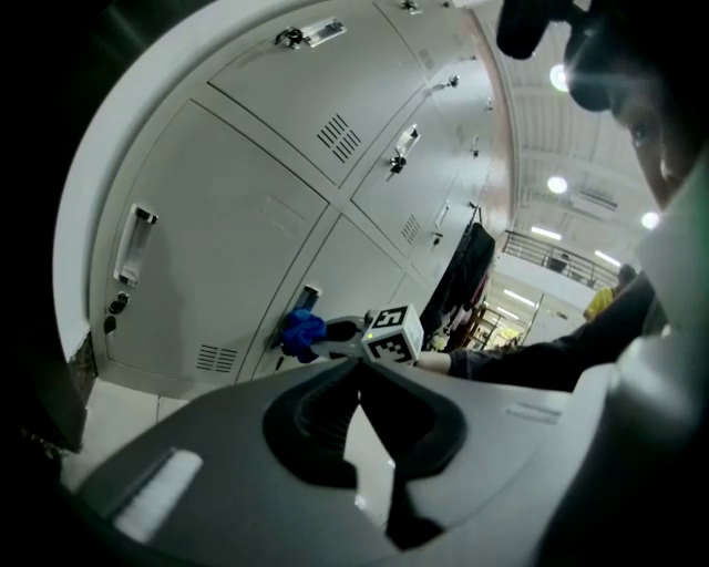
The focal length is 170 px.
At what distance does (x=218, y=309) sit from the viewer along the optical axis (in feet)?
0.723

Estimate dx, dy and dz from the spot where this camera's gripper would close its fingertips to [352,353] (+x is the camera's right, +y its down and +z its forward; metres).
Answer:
(-0.012, 0.063, 0.146)

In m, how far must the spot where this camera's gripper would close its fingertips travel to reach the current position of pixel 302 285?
0.222

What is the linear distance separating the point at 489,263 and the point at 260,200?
1685 mm

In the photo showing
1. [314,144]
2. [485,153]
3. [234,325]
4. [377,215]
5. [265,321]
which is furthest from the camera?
[485,153]

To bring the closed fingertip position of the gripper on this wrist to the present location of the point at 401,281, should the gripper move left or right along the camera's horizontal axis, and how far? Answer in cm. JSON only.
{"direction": "right", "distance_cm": 13.3}

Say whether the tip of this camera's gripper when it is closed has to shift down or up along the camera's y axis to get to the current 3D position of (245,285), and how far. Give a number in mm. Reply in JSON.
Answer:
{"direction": "up", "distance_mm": 48}

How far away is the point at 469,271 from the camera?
121.5 cm

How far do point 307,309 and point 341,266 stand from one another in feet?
0.366

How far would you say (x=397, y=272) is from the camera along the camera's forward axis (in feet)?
1.532

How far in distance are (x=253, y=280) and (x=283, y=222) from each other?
10.4 centimetres

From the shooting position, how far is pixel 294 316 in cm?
29.2

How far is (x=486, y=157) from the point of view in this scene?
0.644 m

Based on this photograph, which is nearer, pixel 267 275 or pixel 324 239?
pixel 267 275

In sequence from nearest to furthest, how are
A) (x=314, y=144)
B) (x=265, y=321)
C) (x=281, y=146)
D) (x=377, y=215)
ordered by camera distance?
(x=281, y=146) < (x=314, y=144) < (x=265, y=321) < (x=377, y=215)

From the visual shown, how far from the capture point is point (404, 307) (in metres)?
0.255

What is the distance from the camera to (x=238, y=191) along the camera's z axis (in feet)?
0.601

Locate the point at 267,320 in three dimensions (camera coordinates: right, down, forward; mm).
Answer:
(-160, 71, 280)

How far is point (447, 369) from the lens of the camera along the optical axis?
27.0 centimetres

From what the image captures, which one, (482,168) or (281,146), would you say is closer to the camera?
(281,146)

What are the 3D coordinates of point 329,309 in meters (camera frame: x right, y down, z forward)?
(-0.057, 0.061, 0.363)

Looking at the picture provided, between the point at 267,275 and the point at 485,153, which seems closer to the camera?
the point at 267,275

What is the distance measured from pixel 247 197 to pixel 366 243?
9.38 inches

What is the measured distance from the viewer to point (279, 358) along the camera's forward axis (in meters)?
0.326

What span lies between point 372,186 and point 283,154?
0.589 ft

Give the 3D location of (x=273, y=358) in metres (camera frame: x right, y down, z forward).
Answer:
(-0.175, 0.163, 0.316)

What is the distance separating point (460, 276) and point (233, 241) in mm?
1416
